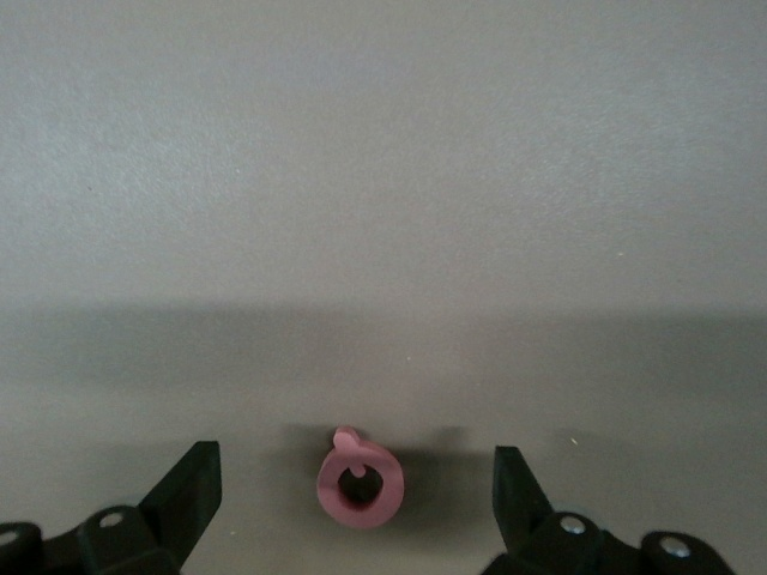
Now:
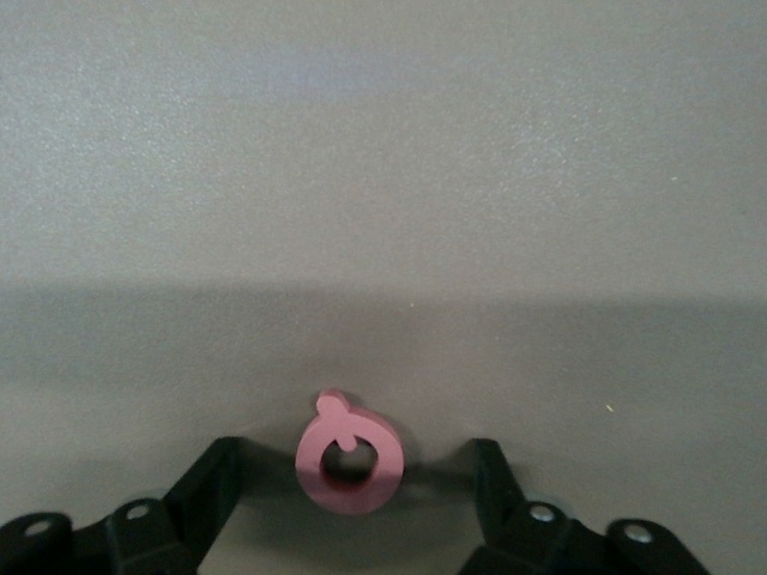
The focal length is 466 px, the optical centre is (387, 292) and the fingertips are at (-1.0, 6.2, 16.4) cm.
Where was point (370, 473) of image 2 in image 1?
[377, 494]
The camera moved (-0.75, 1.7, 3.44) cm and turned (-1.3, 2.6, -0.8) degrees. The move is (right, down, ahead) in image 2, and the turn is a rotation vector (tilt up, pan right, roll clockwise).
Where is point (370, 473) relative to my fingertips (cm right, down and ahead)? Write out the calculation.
Match in image 1: (377, 494)
Lens distortion: small
Without the rotation = (377, 494) rotated by (1.3, -2.6, 0.8) degrees = (353, 482)
Disparity in x = 353 - 370 = -17 px
Pixels from centre = 353 - 387 = -34 px
Depth = (focal length * move right - pixels from centre * move ahead) / disparity = (466 * (-0.75) - (-34) * 3.44) / (-17) = (-349.5 - (-116.96)) / (-17) = -232.54 / (-17) = 13.7 cm
Right of the camera = (x - centre x) * depth / focal length = (370 - 387) * 13.7 / 466 = -0.5 cm
Down from the camera = (y - centre y) * depth / focal length = (473 - 292) * 13.7 / 466 = 5.3 cm
Offset = (right, down, depth) - fingertips = (-0.5, 5.3, 13.7) - (-1.0, 6.2, 16.4) = (0.5, -0.9, -2.7) cm
Between the fingers? maybe
